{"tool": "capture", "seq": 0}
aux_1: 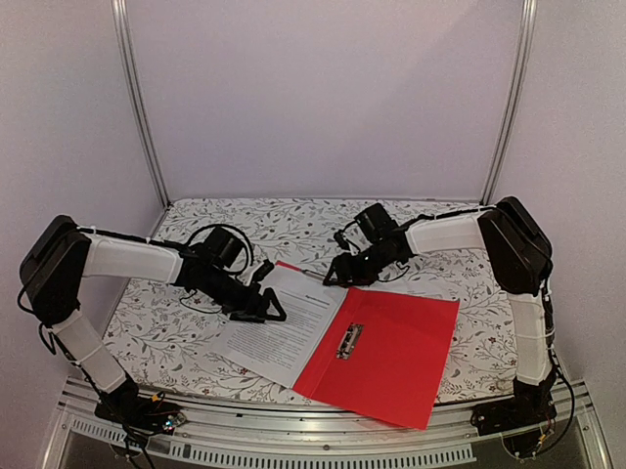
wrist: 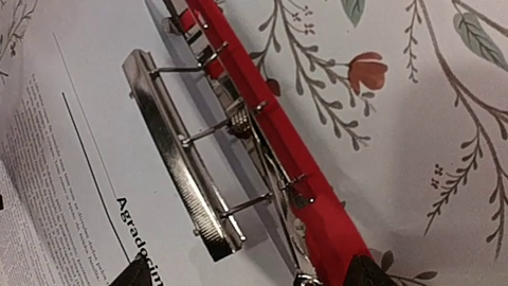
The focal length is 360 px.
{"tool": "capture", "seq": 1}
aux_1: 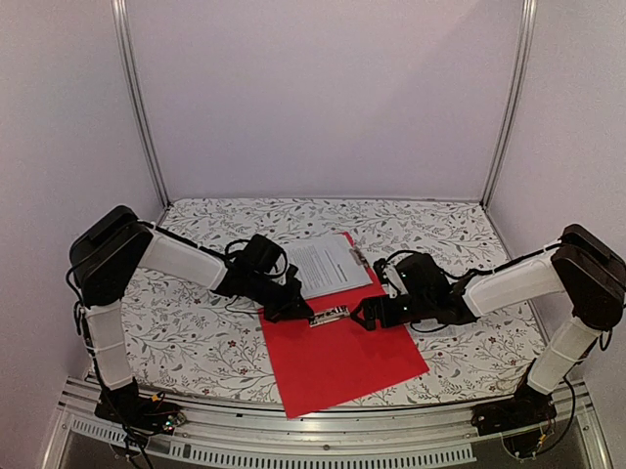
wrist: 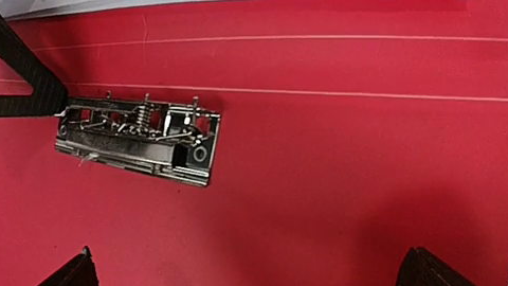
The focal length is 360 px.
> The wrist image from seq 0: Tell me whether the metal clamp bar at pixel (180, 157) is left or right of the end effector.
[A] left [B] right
A
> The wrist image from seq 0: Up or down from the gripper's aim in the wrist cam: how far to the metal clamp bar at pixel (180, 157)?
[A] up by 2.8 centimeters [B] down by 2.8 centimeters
A
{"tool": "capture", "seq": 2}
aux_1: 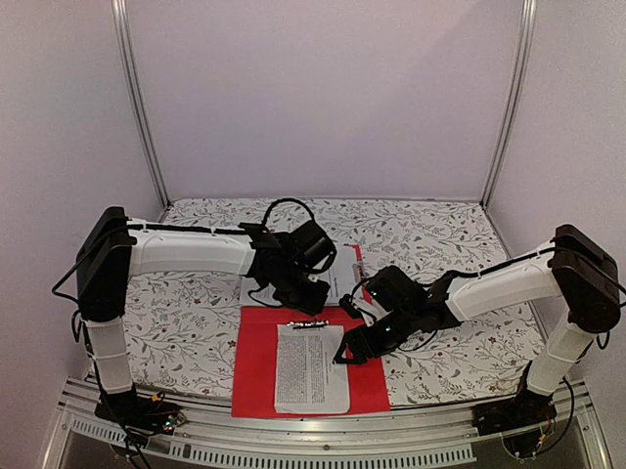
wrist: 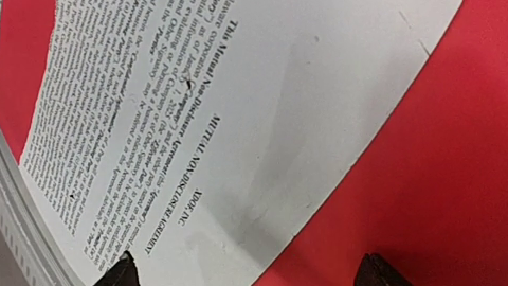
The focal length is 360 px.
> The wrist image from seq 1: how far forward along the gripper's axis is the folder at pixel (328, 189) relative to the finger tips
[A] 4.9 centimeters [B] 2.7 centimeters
B
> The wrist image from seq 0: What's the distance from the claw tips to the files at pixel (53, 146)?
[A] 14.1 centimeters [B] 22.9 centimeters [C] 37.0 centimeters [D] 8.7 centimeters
A
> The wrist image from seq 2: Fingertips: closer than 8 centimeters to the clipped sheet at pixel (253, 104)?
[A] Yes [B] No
A
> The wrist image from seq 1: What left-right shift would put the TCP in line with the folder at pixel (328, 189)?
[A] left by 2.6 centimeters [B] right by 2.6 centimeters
B
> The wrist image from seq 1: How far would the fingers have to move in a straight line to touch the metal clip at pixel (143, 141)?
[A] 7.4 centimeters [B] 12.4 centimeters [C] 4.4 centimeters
A
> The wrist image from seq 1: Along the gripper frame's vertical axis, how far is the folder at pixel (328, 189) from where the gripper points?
up by 1.0 centimeters
